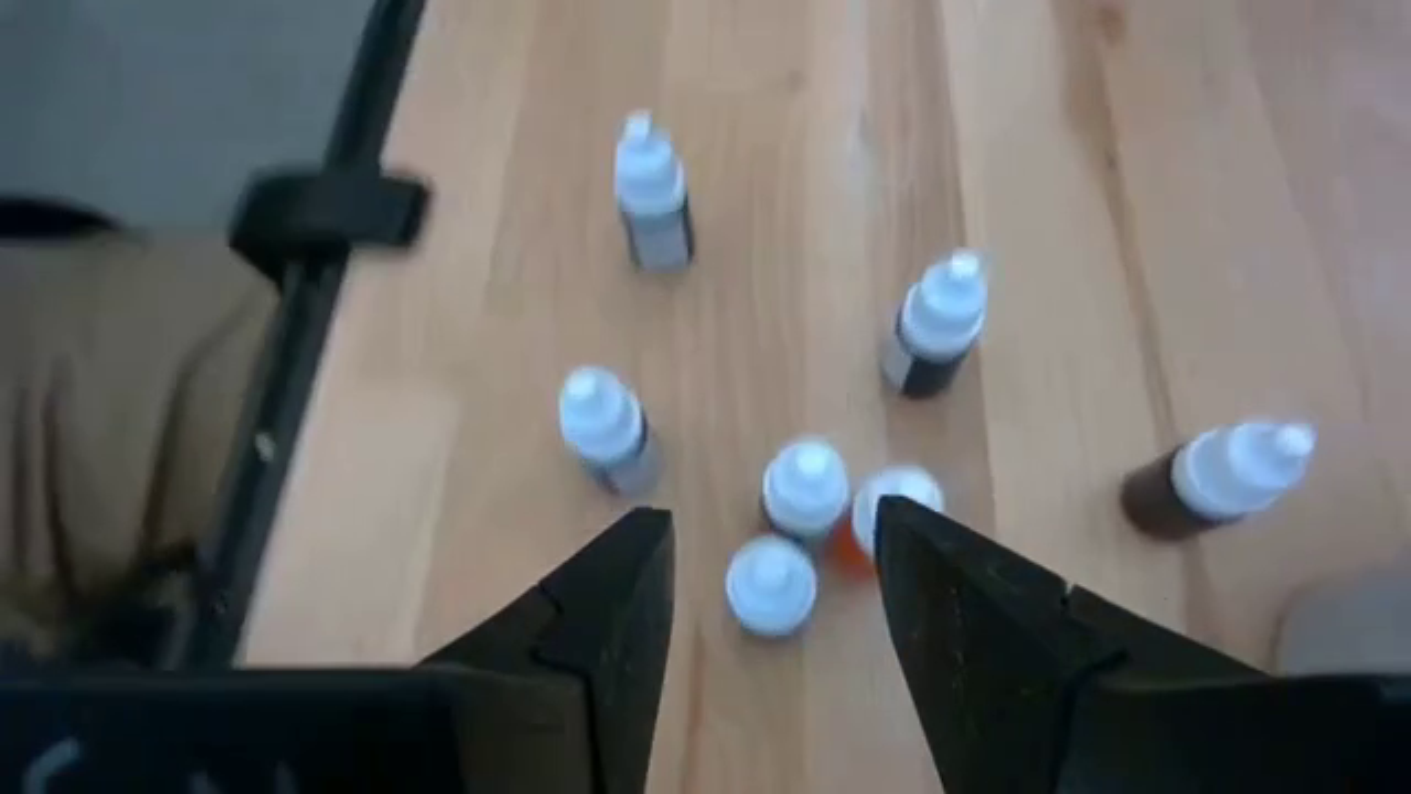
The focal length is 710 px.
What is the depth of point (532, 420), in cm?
19.4
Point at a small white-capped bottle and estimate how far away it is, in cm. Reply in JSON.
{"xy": [938, 323], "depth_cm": 15.7}
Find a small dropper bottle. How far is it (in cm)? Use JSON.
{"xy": [1226, 475], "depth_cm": 13.9}
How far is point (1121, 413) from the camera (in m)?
0.182
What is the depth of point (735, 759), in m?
0.159
